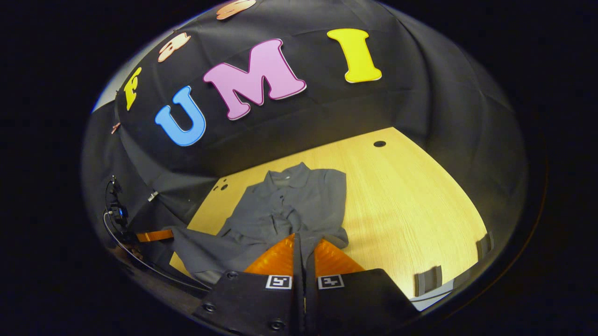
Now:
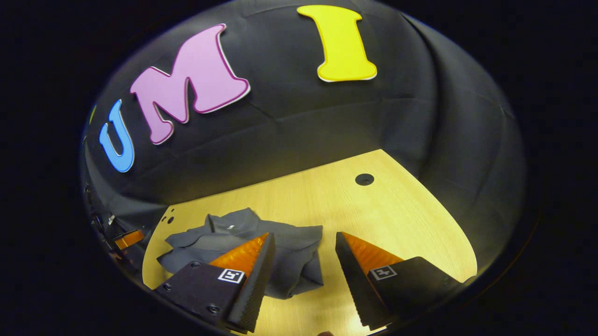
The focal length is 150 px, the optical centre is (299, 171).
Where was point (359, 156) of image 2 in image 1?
[377, 131]
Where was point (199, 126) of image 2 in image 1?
[269, 107]
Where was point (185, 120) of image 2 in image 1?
[261, 103]
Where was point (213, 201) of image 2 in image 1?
[269, 165]
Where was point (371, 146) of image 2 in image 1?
[385, 124]
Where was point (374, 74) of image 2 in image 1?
[380, 76]
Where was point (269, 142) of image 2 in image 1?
[317, 119]
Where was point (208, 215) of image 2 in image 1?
[269, 172]
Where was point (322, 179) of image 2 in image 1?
[351, 144]
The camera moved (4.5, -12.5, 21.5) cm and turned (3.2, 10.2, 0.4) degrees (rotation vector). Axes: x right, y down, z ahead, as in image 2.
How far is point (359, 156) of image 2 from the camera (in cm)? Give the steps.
Same point in image 1: (377, 131)
Lens distortion: too large to triangulate
Depth by eye ≈ 48.2 cm
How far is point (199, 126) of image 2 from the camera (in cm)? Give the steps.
Same point in image 1: (269, 107)
Lens distortion: too large to triangulate
Depth by eye ≈ 30.8 cm
